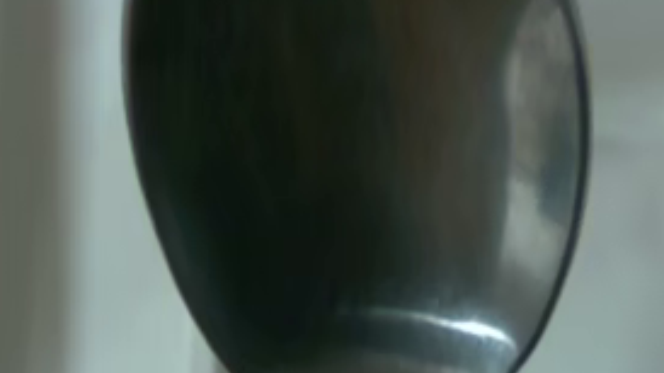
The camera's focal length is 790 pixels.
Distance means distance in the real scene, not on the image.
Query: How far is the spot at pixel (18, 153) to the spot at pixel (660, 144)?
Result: 150 millimeters
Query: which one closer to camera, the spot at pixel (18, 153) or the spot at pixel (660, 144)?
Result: the spot at pixel (660, 144)
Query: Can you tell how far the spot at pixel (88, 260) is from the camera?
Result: 195 millimeters
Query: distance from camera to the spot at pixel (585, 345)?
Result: 152 millimeters
